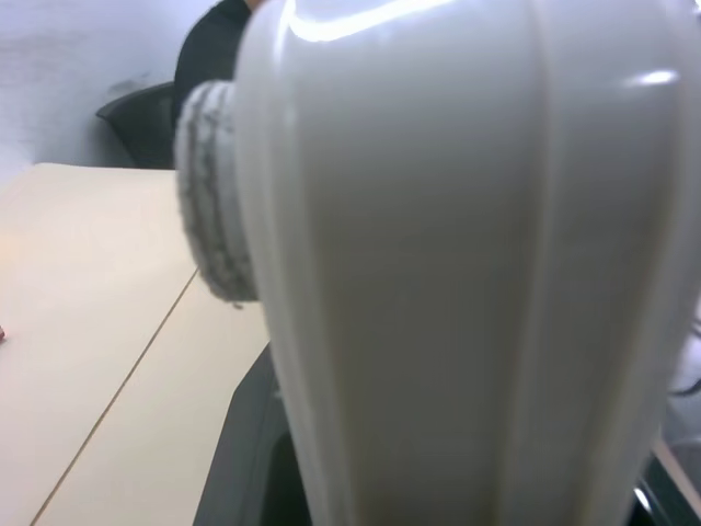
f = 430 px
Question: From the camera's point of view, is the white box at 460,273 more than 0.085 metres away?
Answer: nope

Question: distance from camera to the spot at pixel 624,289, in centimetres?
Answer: roughly 4.8 centimetres

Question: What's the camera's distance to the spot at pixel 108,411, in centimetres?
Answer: roughly 32.6 centimetres

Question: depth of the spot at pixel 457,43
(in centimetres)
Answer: roughly 4.9 centimetres

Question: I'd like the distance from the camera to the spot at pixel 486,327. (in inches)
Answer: roughly 1.9 inches

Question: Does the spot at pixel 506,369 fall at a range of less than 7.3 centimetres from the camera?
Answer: yep

